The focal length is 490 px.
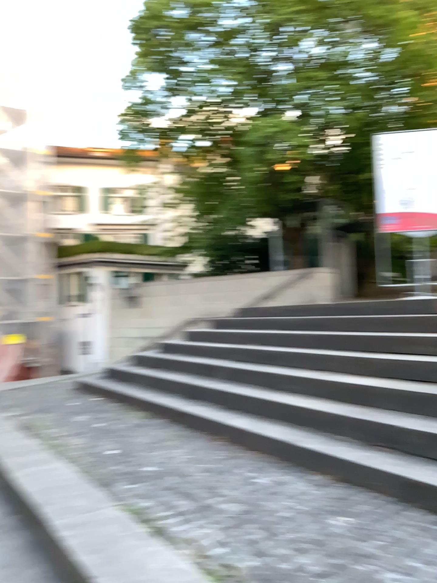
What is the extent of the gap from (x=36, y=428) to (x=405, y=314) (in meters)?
3.61

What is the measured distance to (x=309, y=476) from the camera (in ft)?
9.26

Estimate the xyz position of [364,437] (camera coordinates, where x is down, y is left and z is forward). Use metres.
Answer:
(0.95, -0.92, 3.05)

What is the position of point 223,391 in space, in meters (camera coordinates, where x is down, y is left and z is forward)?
(1.03, -0.05, 4.70)

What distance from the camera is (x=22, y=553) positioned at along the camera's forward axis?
7.67 ft

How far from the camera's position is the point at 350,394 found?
3.65 m

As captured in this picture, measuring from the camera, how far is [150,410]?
486 cm

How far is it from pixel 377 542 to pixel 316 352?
2.81 metres

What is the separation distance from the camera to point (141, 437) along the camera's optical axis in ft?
12.6

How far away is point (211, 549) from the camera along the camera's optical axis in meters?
2.01

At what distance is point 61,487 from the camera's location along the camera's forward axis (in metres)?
2.88

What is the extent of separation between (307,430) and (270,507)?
1061mm

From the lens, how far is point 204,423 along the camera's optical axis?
4160 mm

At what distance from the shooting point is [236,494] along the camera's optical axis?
258cm

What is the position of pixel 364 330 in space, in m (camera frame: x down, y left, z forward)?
(0.44, -1.45, 4.82)

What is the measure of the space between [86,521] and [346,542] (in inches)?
47.5
